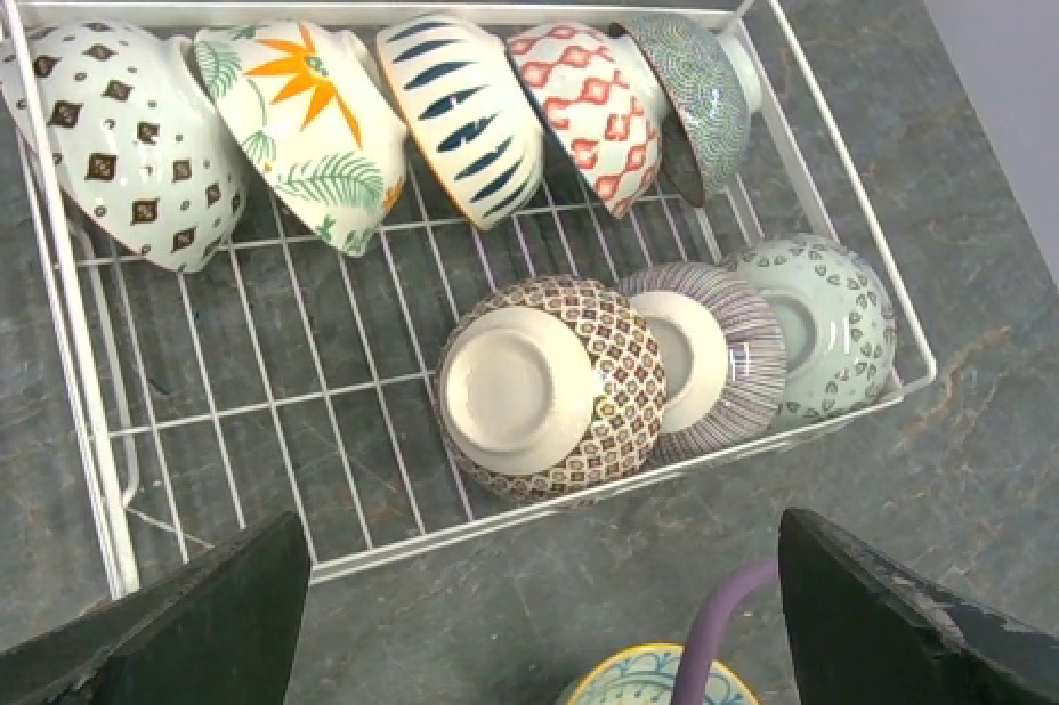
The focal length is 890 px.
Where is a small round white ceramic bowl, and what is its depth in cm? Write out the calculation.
Pixel: (455, 85)
Opposite edges: (422, 17), (515, 208)
Size in the image = √((515 - 422)² + (208 - 17)²) = 212 px
Physical size ≈ 9.9 cm
Distance from the camera = focal length × physical size / size in the image = 890 × 9.9 / 212 = 41.6 cm
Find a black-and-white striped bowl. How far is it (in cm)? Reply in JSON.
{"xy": [745, 414], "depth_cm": 43.6}
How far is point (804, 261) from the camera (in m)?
0.468
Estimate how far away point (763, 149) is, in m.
0.675
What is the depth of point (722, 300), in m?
0.435
